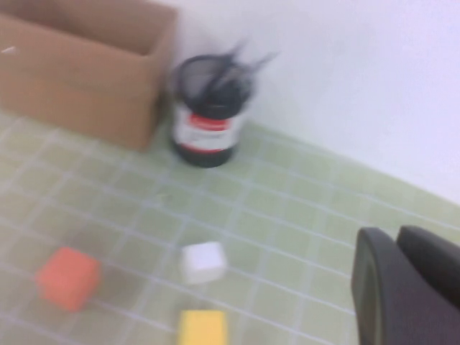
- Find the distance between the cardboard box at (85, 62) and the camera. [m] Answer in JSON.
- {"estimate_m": 0.461}
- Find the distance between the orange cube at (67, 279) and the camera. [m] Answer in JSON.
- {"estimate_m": 0.374}
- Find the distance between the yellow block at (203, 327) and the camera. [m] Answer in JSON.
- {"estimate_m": 0.360}
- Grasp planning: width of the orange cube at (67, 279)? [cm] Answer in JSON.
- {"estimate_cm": 4.9}
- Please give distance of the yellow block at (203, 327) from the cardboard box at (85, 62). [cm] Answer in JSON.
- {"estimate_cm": 29.6}
